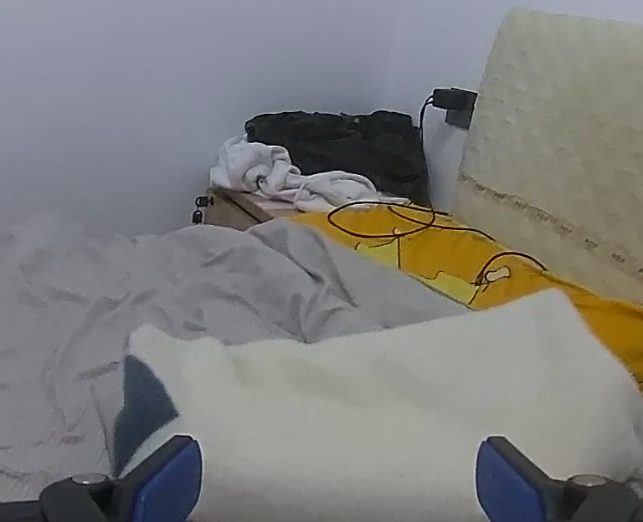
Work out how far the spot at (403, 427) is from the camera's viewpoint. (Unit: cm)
50.5 cm.
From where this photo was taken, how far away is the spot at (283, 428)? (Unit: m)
0.481 m.
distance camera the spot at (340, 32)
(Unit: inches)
58.9 in.
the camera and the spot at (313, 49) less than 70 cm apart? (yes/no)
No.
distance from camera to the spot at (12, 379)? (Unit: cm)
57.1 cm.
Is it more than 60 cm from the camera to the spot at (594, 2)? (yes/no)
Yes.
